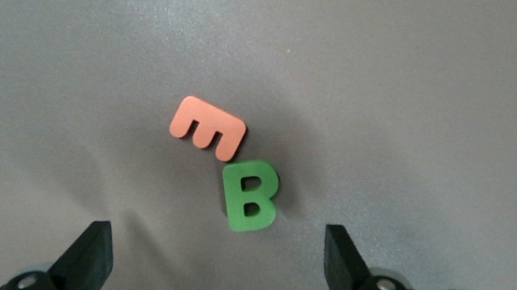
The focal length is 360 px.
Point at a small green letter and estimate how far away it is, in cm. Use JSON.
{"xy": [242, 198], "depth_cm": 16.5}
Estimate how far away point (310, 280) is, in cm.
17.4
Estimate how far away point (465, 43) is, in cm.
17.1
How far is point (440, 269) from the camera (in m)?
0.17
